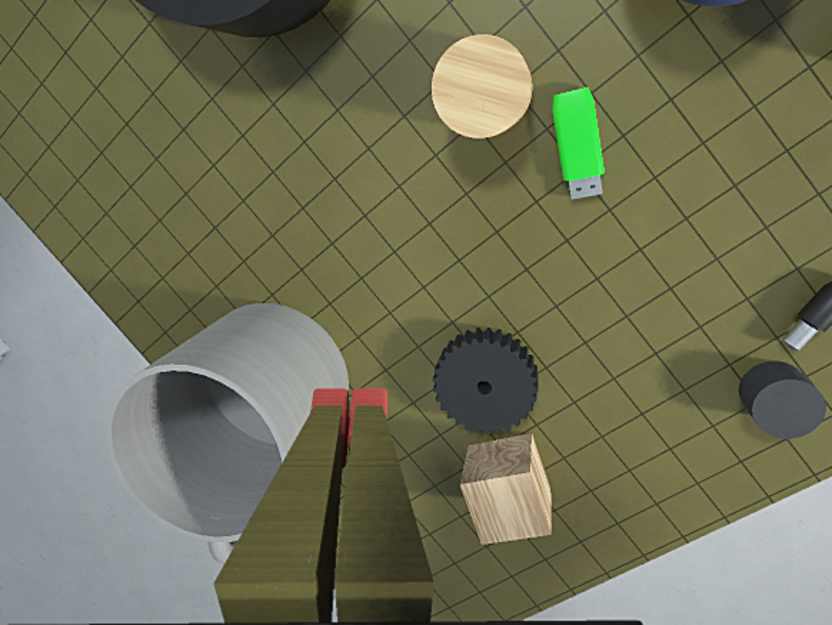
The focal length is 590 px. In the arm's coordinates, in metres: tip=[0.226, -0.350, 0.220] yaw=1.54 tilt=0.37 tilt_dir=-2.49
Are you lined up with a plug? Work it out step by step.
Plug: at (578, 142)
Going straight down, the gripper lands at: (446, 257)
Gap right in the image ~ 0.058 m
Gap up in the image ~ 0.060 m
Image right, in the arm's axes = (cos(yaw), sin(yaw)) = (cos(1.54), sin(1.54)) = (0.031, 1.000)
Image up, in the arm's axes = (-sin(yaw), cos(yaw)) = (-1.000, 0.031)
Move = gap right * image right + gap up * image up = 0.058 * (0.031, 1.000) + 0.060 * (-1.000, 0.031) = (-0.058, 0.060) m
Goal = tip + move = (0.226, -0.350) + (-0.058, 0.060) = (0.168, -0.290) m
Length of the move = sqrt((-0.058)**2 + 0.060**2) = 0.083 m
Lined up (within 0.02 m)? 0.083 >= 0.02, so no
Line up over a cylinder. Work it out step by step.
Cylinder: at (481, 86)
Going straight down, the gripper lands at: (446, 257)
Gap right in the image ~ 0.017 m
Gap up in the image ~ 0.082 m
Image right, in the arm's axes = (cos(yaw), sin(yaw)) = (cos(1.54), sin(1.54)) = (0.031, 1.000)
Image up, in the arm's axes = (-sin(yaw), cos(yaw)) = (-1.000, 0.031)
Move = gap right * image right + gap up * image up = 0.017 * (0.031, 1.000) + 0.082 * (-1.000, 0.031) = (-0.081, 0.020) m
Goal = tip + move = (0.226, -0.350) + (-0.081, 0.020) = (0.145, -0.330) m
Length of the move = sqrt((-0.081)**2 + 0.020**2) = 0.083 m
Already lined up (within 0.02 m)? 0.083 >= 0.02, so no
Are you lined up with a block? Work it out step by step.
Block: at (506, 489)
Going straight down, the gripper lands at: (446, 257)
Gap right in the image ~ 0.039 m
Gap up in the image ~ -0.107 m
Image right, in the arm's axes = (cos(yaw), sin(yaw)) = (cos(1.54), sin(1.54)) = (0.031, 1.000)
Image up, in the arm's axes = (-sin(yaw), cos(yaw)) = (-1.000, 0.031)
Move = gap right * image right + gap up * image up = 0.039 * (0.031, 1.000) + (-0.107) * (-1.000, 0.031) = (0.108, 0.036) m
Goal = tip + move = (0.226, -0.350) + (0.108, 0.036) = (0.334, -0.314) m
Length of the move = sqrt(0.108**2 + 0.036**2) = 0.114 m
Lined up (within 0.02 m)? 0.114 >= 0.02, so no
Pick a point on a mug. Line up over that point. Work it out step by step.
Mug: at (210, 429)
Going straight down, the gripper lands at: (446, 257)
Gap right in the image ~ -0.131 m
Gap up in the image ~ -0.108 m
Image right, in the arm's axes = (cos(yaw), sin(yaw)) = (cos(1.54), sin(1.54)) = (0.031, 1.000)
Image up, in the arm's axes = (-sin(yaw), cos(yaw)) = (-1.000, 0.031)
Move = gap right * image right + gap up * image up = -0.131 * (0.031, 1.000) + (-0.108) * (-1.000, 0.031) = (0.104, -0.134) m
Goal = tip + move = (0.226, -0.350) + (0.104, -0.134) = (0.330, -0.484) m
Length of the move = sqrt(0.104**2 + (-0.134)**2) = 0.170 m
Already lined up (within 0.02 m)? 0.170 >= 0.02, so no
